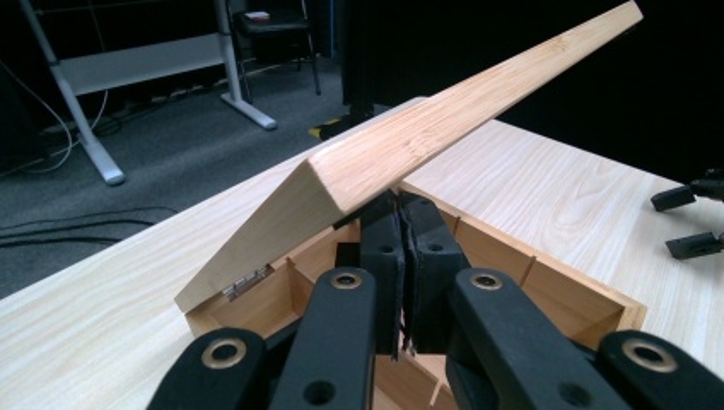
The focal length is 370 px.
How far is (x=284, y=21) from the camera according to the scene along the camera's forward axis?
2235mm

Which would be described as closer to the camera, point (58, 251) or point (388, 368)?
point (388, 368)

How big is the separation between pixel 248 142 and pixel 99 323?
174.1cm

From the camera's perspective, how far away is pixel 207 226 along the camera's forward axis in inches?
16.98

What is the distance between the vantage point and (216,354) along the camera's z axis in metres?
0.057

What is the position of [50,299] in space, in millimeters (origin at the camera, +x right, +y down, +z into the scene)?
(-292, 88, 344)

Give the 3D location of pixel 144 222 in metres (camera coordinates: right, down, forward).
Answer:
(-0.858, 0.069, 1.452)

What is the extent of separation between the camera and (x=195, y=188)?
163.2 centimetres

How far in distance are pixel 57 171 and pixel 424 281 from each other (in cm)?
217.9

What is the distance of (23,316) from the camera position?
1.081ft

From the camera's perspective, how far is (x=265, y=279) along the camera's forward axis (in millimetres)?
284

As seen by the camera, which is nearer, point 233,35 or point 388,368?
point 388,368

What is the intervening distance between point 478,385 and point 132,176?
196.1 cm

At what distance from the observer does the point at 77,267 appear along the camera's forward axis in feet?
1.235

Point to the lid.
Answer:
[444,120]

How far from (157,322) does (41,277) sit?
4.159ft

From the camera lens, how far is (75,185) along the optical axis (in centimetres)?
163.1

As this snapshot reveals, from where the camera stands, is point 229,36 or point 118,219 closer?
point 118,219
